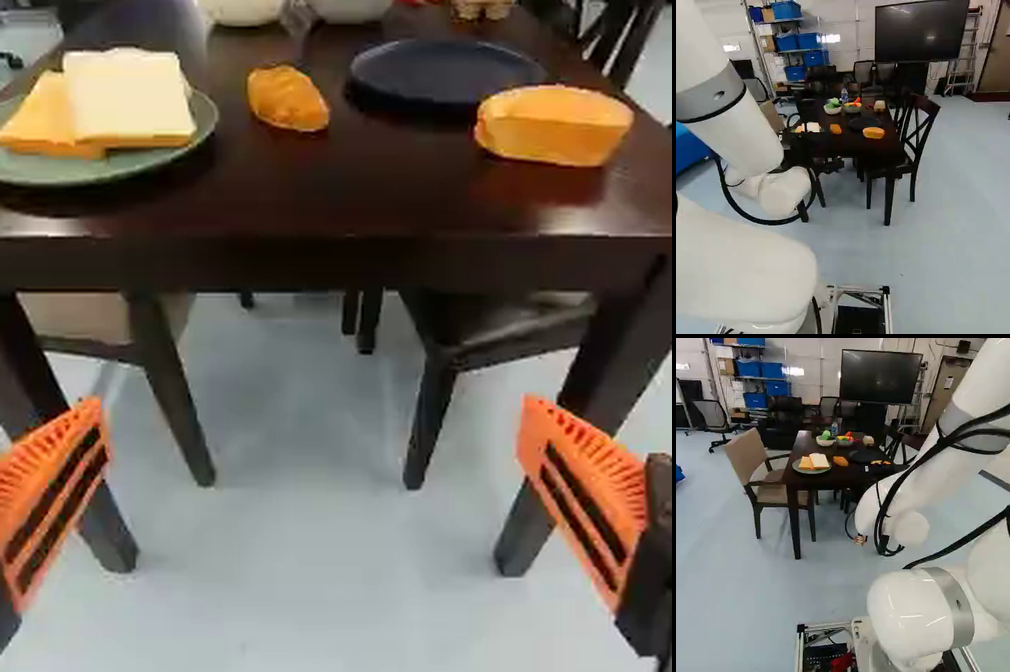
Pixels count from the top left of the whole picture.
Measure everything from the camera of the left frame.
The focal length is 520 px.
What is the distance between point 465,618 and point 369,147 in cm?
76.9

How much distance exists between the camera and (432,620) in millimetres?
885

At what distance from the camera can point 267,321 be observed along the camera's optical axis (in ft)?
4.474

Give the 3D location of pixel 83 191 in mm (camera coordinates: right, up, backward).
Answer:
(-227, 131, -452)

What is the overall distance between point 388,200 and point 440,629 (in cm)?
73.8

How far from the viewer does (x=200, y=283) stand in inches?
17.88

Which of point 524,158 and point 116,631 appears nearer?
point 524,158

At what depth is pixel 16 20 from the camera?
3534 millimetres

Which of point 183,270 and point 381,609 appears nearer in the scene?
point 183,270

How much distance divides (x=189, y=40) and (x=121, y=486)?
82.3cm

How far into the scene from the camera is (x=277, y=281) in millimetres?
455

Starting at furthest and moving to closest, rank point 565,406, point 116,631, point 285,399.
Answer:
point 285,399 > point 116,631 > point 565,406

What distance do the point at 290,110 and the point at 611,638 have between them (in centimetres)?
93.8

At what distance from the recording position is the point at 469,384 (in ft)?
4.027

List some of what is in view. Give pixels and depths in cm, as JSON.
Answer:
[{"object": "green plate", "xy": [158, 162], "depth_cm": 46.1}, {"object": "worktop", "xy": [338, 200], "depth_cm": 45.3}, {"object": "croissant", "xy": [292, 99], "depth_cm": 54.0}, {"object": "empty plate", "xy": [436, 75], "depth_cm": 67.5}]

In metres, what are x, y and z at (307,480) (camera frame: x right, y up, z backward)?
(-0.058, -0.284, -1.050)

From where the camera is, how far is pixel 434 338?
770 mm

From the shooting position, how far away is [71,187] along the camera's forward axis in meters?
0.457
